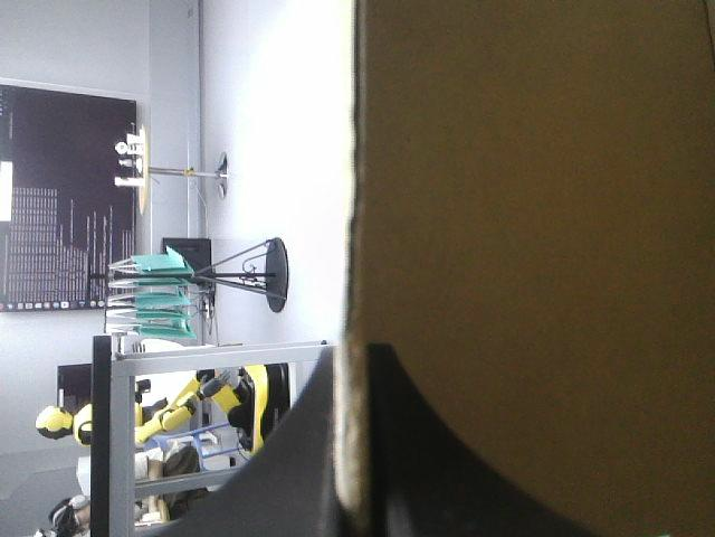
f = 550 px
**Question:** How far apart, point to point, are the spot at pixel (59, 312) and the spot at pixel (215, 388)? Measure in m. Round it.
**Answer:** 1.8

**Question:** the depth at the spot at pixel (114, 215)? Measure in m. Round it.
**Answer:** 4.5

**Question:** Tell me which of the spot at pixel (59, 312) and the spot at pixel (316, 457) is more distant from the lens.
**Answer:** spot at pixel (59, 312)

